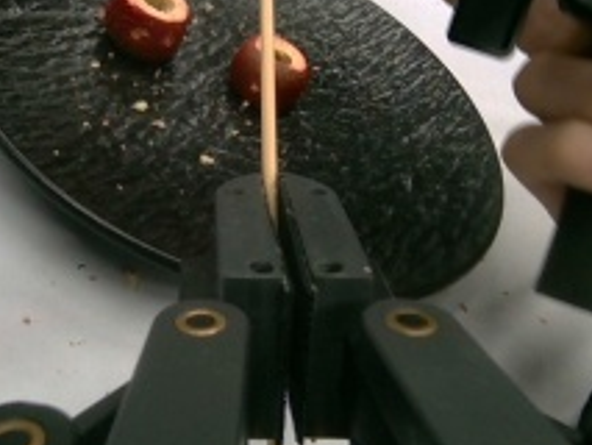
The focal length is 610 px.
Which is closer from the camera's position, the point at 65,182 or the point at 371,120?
the point at 65,182

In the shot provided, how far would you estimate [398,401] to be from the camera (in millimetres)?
64

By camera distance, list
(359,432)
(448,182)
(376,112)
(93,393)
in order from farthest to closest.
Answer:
(376,112), (448,182), (93,393), (359,432)

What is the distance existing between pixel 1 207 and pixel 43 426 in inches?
4.74

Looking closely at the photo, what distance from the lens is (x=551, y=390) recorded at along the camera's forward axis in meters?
0.210

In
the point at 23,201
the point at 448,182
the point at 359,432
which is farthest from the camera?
the point at 448,182

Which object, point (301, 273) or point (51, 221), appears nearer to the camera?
point (301, 273)

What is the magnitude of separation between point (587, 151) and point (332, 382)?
0.090 m

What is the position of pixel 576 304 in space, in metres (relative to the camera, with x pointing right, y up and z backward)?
(0.061, -0.018, -0.145)

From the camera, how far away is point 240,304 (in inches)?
3.08

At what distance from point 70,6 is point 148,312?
4.86 inches

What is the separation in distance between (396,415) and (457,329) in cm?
1.4

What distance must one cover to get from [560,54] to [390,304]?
0.356 feet

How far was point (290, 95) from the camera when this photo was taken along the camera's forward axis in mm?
224

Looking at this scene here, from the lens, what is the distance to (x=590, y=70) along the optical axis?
14.2 cm

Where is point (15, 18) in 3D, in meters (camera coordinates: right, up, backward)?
(-0.093, 0.068, -0.187)

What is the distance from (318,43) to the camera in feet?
0.897

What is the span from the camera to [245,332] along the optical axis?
0.229 feet

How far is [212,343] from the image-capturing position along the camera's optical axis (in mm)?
67

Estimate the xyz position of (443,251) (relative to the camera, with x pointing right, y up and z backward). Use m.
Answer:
(0.045, -0.009, -0.199)

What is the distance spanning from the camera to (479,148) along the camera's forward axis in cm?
25.0

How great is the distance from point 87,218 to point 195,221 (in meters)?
0.035
